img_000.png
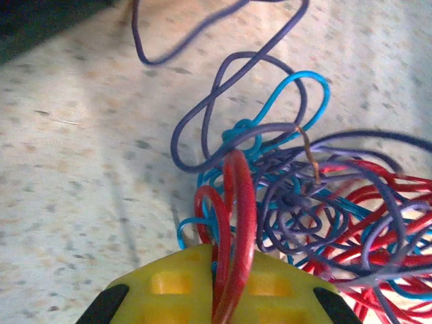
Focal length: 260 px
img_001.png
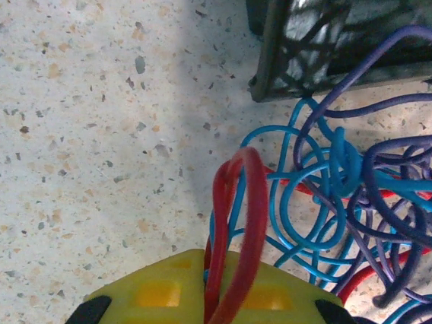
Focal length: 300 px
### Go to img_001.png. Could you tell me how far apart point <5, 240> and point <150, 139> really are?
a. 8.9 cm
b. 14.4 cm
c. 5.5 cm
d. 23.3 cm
c

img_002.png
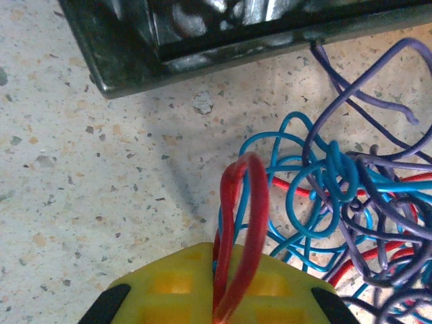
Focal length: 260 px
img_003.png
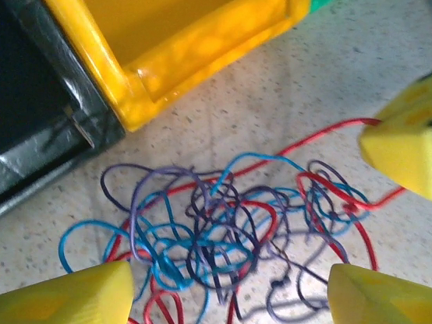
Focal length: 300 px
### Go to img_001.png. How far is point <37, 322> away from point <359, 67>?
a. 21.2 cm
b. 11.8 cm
b

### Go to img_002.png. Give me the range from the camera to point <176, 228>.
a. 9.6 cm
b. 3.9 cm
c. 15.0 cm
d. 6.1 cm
a

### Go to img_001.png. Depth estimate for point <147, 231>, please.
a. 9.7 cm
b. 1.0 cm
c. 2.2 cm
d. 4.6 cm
a

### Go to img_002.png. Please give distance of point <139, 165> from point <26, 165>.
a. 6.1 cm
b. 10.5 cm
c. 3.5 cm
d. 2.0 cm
c

